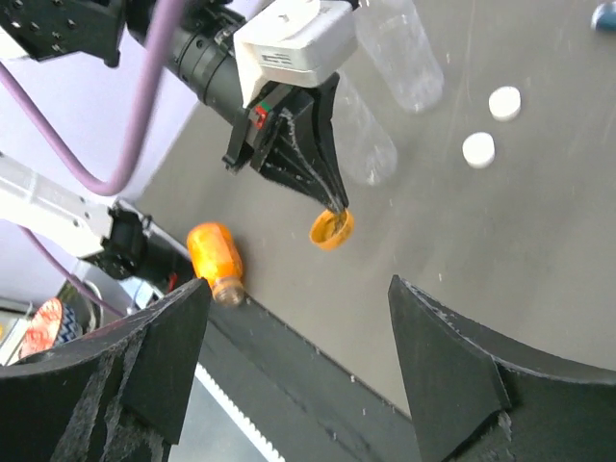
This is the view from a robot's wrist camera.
Guess how far point 523,376 is from the lens.
About 6.1 centimeters
i need the depth for point 261,43
About 17.8 centimeters
Tell me the distance from the viewpoint to point 448,247.
About 39.5 centimeters
